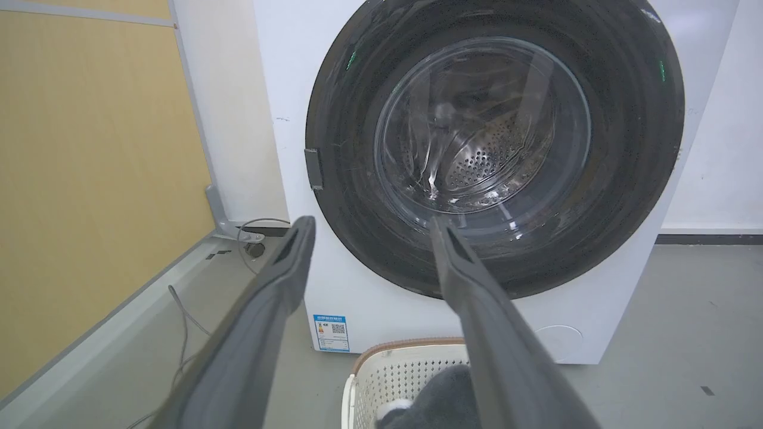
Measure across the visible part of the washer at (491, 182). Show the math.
Real span: about 60.2 cm
Endpoints: (283, 182), (676, 182)
Span in pixels = 676 - 283 = 393 px
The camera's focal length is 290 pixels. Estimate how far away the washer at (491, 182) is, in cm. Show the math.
Distance from the camera = focal length * real span / span in pixels = 290 * 60.2 / 393 = 44.4 cm
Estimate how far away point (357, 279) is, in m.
0.55
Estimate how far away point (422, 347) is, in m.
0.53
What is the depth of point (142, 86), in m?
0.79
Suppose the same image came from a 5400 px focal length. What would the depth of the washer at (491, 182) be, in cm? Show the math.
Distance from the camera = focal length * real span / span in pixels = 5400 * 60.2 / 393 = 827.2 cm
